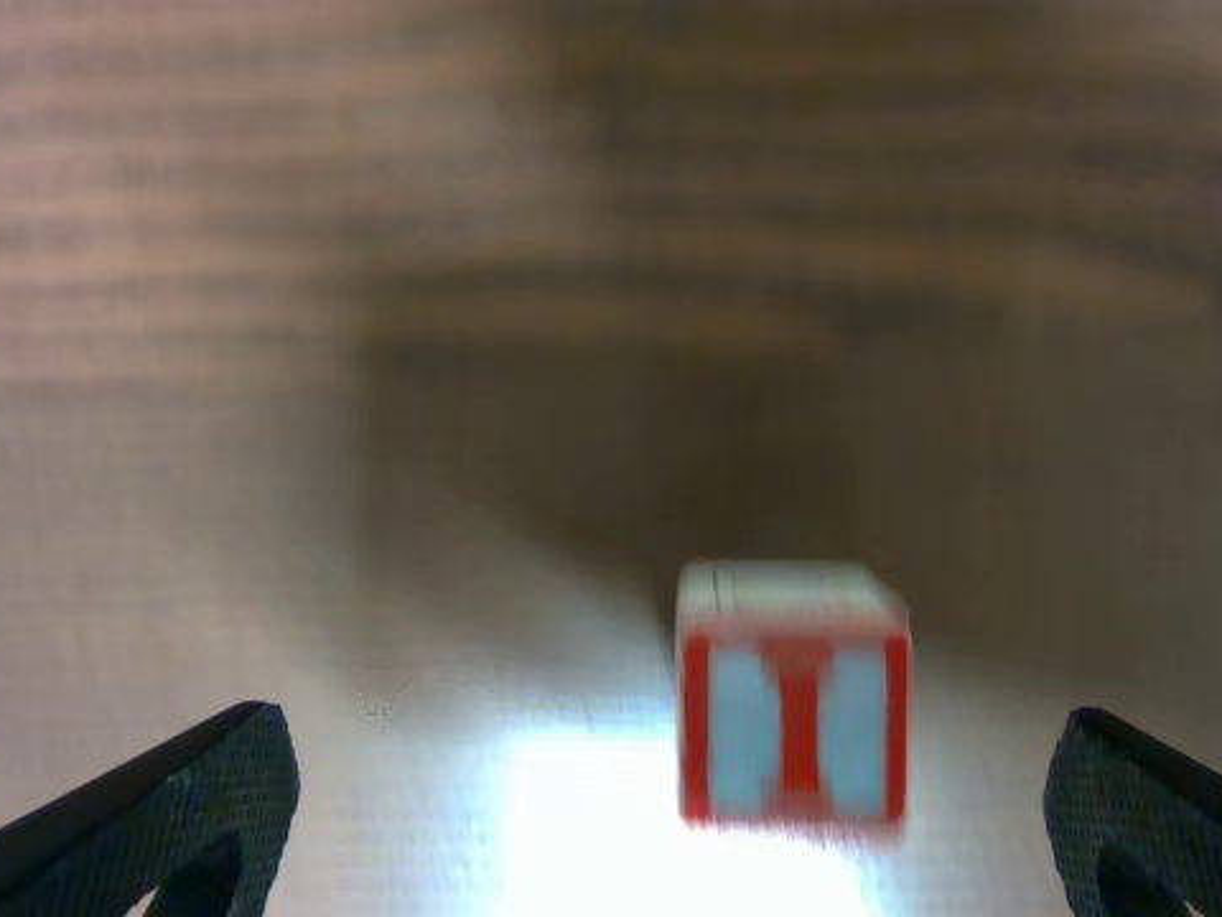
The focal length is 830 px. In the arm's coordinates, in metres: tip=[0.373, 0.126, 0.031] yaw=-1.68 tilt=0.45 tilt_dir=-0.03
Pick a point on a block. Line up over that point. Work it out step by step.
Block: pixel (795, 632)
Where the gripper would land: (659, 719)
Gap right in the picture ≈ 0.017 m
Gap up in the picture ≈ 0.012 m
Picture right, in the arm's axes = (cos(yaw), sin(yaw)) = (cos(-1.68), sin(-1.68)) = (-0.109, -0.994)
Picture up, in the arm's axes = (-sin(yaw), cos(yaw)) = (0.994, -0.109)
Move = gap right × picture right + gap up × picture up = 0.017 × (-0.109, -0.994) + 0.012 × (0.994, -0.109) = (0.010, -0.018) m
New position = tip + move = (0.373, 0.126) + (0.010, -0.018) = (0.383, 0.108) m
Length of the move = √(0.010² + (-0.018)²) = 0.021 m
Lined up already (within 0.02 m)? 0.021 ≥ 0.02, so no
